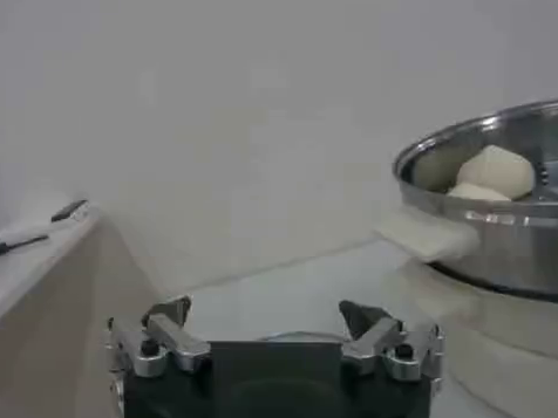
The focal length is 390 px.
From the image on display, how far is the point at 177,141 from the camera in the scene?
66.2 cm

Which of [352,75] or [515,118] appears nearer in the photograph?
[515,118]

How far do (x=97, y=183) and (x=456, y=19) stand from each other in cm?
65.3

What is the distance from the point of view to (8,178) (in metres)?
0.668

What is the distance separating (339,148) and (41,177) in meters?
0.539

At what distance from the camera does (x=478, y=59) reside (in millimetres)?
636

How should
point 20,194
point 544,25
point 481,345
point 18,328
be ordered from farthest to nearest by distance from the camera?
point 18,328 → point 20,194 → point 544,25 → point 481,345

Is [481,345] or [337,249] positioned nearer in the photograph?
[481,345]

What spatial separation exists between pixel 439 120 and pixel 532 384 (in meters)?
0.455

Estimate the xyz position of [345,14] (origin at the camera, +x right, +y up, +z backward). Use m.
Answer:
(0.101, 0.300, -0.606)

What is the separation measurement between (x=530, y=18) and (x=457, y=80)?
127 mm

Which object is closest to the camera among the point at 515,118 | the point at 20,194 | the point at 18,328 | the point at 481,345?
the point at 481,345

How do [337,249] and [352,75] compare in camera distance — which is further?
[337,249]

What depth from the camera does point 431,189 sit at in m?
0.459

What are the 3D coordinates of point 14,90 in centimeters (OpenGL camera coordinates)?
(-45.0, 20.2, -62.0)

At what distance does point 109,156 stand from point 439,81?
1.872 ft

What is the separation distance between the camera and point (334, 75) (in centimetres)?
63.8

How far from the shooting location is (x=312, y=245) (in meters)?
0.739

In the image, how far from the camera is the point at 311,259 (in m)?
0.737

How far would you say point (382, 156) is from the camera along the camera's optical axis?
2.255 ft

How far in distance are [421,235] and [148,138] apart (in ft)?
1.665

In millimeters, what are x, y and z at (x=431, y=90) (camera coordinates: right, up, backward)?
(248, 193, -651)

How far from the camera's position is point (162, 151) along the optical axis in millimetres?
667
